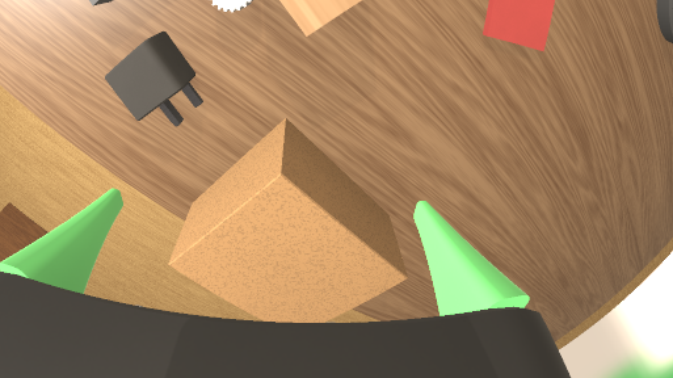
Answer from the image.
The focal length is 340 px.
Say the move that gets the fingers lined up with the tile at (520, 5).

162 mm to the right / 71 mm up

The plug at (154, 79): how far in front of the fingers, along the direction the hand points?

Approx. 91 mm

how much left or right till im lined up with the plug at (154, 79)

74 mm to the left

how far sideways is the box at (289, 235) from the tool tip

7 mm to the right

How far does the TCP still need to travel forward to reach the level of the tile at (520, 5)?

Approx. 116 mm

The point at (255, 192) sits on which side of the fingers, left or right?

Left

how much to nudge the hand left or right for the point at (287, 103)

4 mm to the right

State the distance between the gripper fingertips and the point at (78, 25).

Approx. 199 mm

